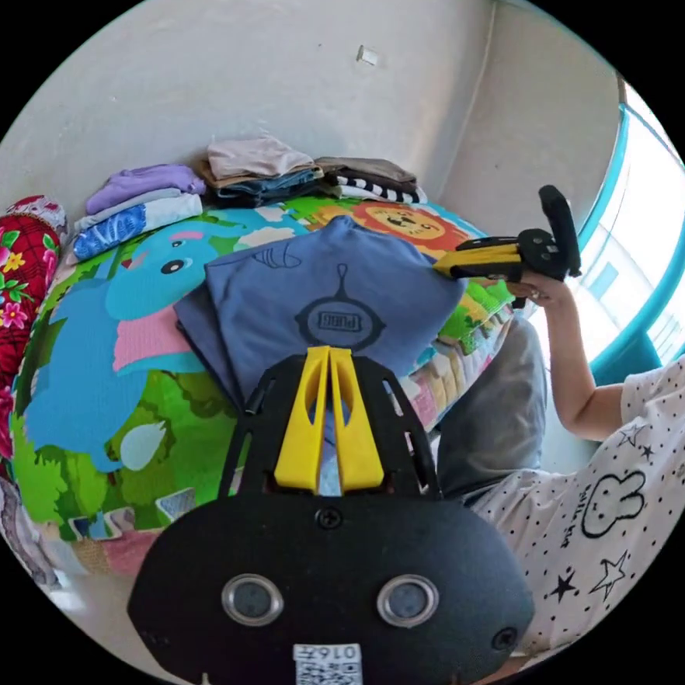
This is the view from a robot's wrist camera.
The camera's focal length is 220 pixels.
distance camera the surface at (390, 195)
0.687 metres
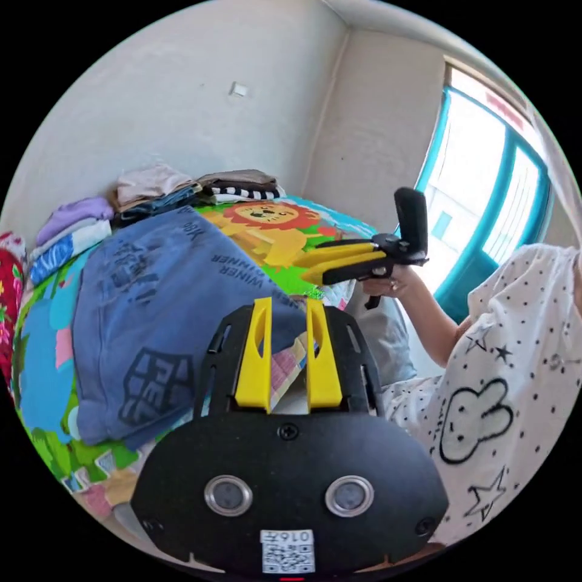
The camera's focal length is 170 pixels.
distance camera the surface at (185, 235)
0.344 metres
